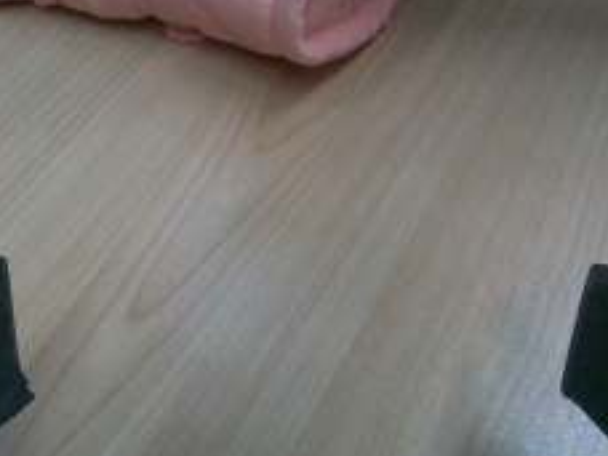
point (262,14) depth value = 16 centimeters.
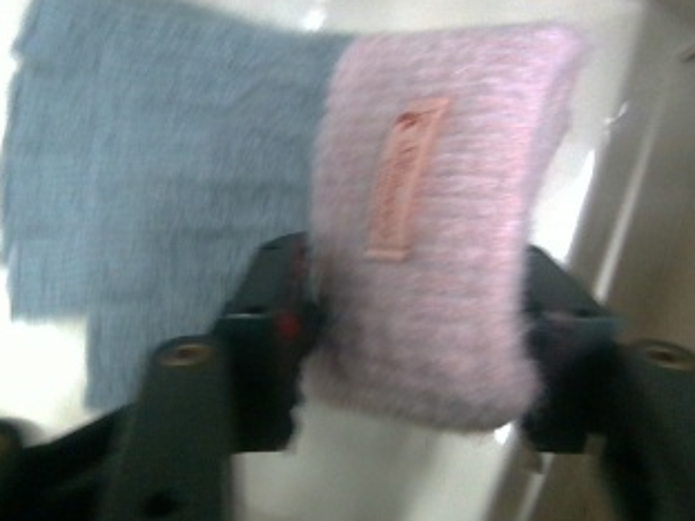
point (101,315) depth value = 15 centimeters.
